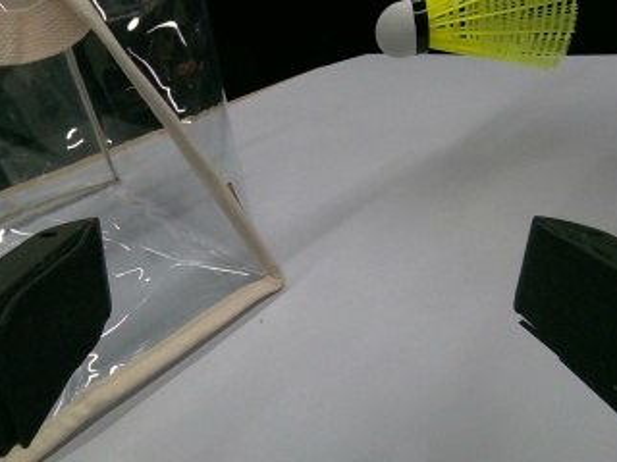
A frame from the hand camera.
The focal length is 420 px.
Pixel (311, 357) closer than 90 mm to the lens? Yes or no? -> No
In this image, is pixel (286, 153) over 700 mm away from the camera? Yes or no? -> No
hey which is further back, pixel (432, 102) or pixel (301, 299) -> pixel (432, 102)
